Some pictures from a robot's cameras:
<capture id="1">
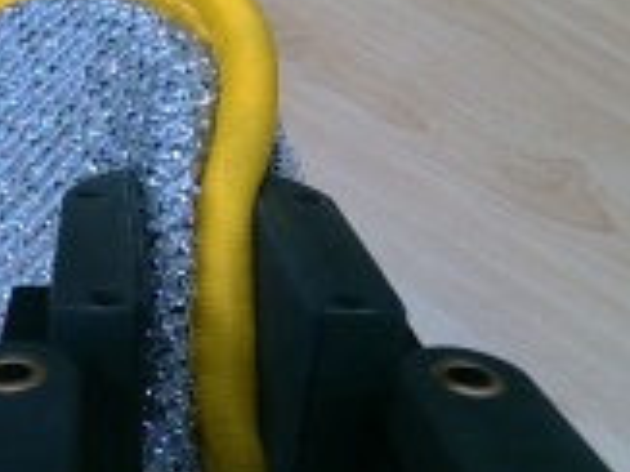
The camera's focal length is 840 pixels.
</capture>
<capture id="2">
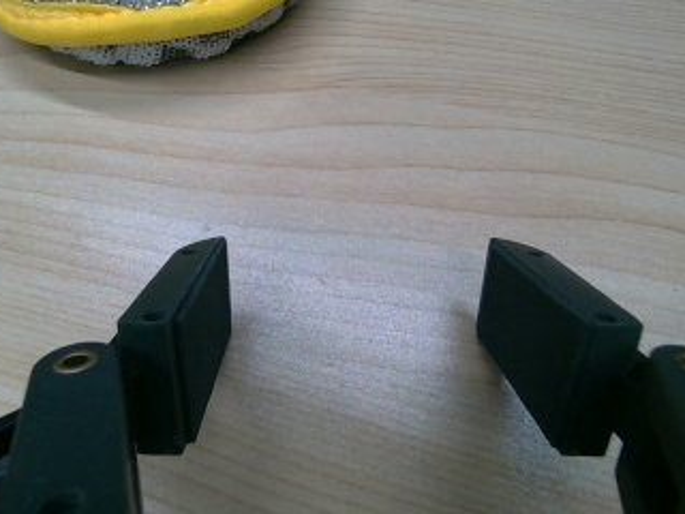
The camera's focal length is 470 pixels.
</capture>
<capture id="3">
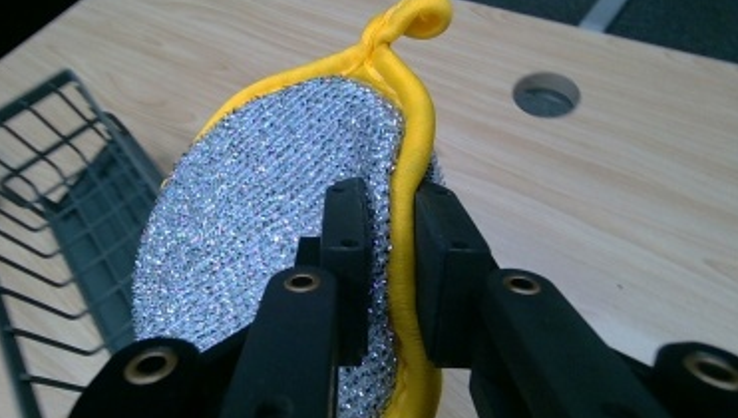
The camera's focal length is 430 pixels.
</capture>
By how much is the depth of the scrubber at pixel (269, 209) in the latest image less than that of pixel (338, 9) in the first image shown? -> 21.6 centimetres
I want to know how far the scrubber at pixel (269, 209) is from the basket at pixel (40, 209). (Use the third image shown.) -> 30.0 centimetres
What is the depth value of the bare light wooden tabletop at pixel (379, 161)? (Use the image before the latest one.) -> 13.2 centimetres
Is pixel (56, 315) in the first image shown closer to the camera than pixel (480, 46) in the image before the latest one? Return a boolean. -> true
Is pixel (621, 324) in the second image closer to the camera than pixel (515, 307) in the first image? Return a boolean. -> true
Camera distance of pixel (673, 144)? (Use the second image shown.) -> 14.0 centimetres
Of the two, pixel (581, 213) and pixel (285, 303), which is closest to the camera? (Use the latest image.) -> pixel (285, 303)
